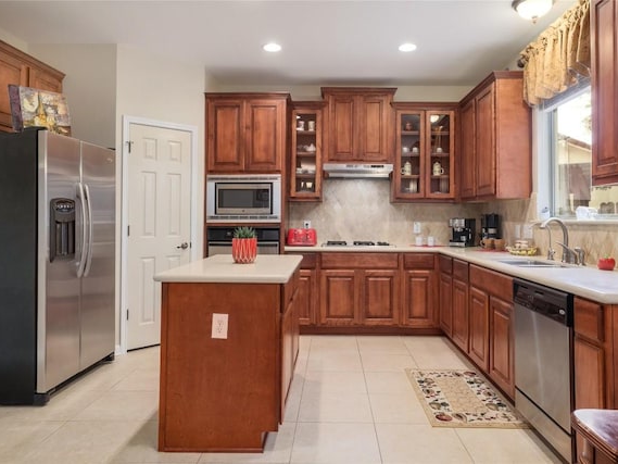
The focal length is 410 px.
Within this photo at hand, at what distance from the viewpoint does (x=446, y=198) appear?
4.52m

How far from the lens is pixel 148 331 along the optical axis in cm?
390

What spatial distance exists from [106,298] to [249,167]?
1.83 meters

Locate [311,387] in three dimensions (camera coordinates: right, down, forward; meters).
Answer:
(0.02, 1.09, 2.91)

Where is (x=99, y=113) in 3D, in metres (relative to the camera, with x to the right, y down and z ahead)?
(-1.89, -1.07, 3.79)

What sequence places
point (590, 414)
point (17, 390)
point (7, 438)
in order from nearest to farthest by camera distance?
point (590, 414) < point (7, 438) < point (17, 390)

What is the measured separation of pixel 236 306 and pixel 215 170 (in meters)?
2.55

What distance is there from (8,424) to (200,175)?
8.39 ft

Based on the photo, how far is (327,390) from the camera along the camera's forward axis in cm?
285

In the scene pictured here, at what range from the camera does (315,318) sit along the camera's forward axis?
14.0ft

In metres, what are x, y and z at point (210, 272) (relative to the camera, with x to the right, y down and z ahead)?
(-0.51, 0.21, 2.14)

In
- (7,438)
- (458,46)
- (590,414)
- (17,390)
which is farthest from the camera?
(458,46)

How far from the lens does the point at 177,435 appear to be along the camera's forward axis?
81.8 inches

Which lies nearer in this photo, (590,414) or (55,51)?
(590,414)

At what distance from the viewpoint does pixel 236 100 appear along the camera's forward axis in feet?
14.1

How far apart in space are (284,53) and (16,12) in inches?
84.1

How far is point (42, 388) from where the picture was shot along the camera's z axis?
2.66 metres

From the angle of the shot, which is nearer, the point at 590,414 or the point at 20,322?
the point at 590,414

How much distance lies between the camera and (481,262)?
9.70 feet

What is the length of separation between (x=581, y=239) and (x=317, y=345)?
7.80 ft

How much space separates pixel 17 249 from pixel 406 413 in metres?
2.65

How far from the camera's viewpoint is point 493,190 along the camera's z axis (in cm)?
362

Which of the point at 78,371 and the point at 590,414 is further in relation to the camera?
the point at 78,371
